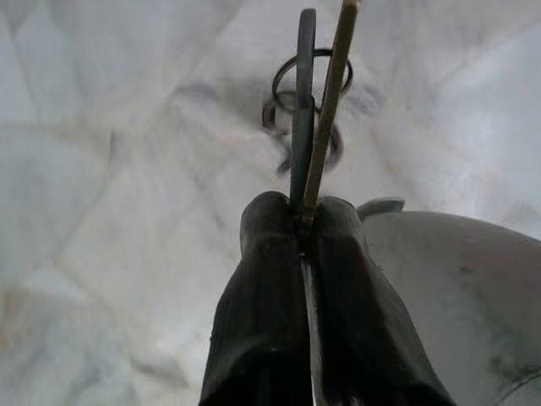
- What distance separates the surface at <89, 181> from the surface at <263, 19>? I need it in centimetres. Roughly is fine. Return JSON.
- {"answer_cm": 45}
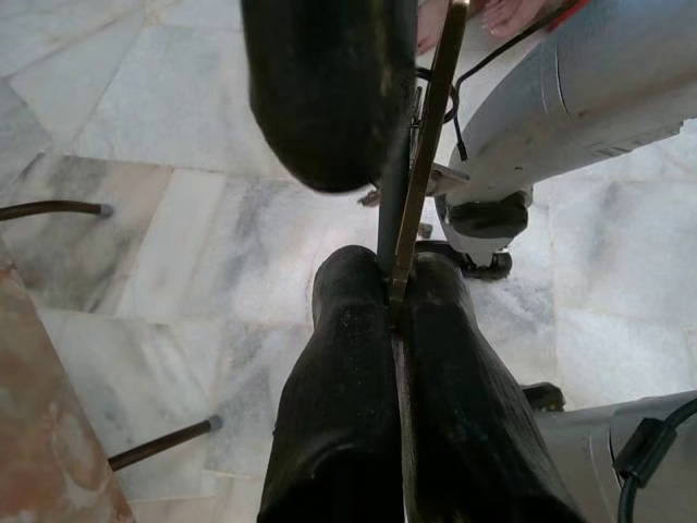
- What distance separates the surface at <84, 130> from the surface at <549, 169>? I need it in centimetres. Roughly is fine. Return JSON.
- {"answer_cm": 92}
